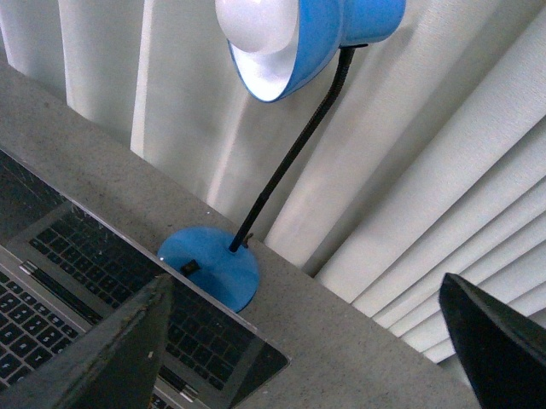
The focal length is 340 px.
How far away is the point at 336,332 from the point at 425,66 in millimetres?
347

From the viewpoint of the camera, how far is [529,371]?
0.069m

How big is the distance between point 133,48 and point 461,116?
1.452 feet

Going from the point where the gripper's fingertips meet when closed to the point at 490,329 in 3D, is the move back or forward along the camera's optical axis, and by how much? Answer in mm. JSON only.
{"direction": "back", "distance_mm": 21}

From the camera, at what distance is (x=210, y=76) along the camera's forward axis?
467 mm

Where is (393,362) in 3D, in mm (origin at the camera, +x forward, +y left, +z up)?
(471, -168, -216)

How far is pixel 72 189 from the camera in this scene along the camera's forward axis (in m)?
0.472

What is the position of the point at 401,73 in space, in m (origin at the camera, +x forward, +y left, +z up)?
(0.313, -0.119, 0.125)

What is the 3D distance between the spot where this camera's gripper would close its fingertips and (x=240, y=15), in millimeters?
193

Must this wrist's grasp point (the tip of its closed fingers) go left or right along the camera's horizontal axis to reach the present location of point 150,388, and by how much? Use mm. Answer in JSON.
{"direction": "left", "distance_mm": 39}

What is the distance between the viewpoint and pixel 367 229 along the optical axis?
1.446ft

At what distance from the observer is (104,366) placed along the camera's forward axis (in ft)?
0.209

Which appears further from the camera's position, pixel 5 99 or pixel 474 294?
pixel 5 99

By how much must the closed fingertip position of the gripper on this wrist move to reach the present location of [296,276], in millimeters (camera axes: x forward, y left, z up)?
(412, -27, -80)

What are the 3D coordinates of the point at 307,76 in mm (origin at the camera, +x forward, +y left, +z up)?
(225, -23, 88)

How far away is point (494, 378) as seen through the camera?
0.257ft

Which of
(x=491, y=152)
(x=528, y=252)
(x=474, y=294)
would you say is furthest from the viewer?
(x=528, y=252)

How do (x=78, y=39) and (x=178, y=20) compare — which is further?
(x=78, y=39)

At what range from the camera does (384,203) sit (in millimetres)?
416

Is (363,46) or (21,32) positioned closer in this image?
(363,46)

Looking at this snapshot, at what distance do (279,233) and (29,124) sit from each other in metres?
0.427

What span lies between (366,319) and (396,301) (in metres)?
0.061

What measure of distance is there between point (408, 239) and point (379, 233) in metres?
0.037

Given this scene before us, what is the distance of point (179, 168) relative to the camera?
1.917 feet

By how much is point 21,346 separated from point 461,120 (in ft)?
1.541

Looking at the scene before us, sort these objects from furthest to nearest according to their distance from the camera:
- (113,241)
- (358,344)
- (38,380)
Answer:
(358,344) → (113,241) → (38,380)

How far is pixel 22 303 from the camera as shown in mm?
346
